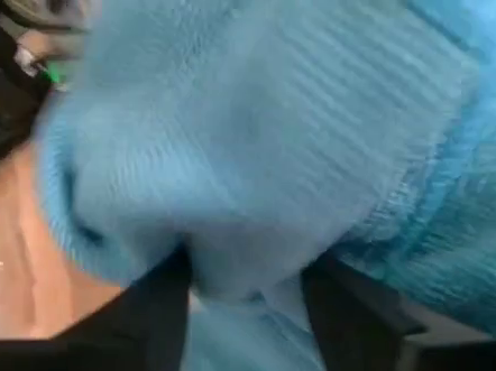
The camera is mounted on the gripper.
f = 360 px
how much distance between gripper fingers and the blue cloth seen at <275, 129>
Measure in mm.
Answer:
44 millimeters away.
